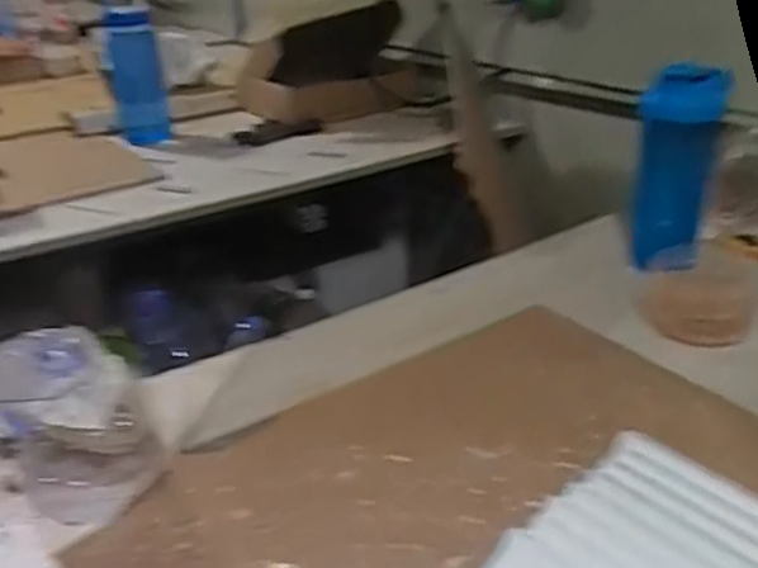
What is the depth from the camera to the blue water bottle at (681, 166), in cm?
79.0
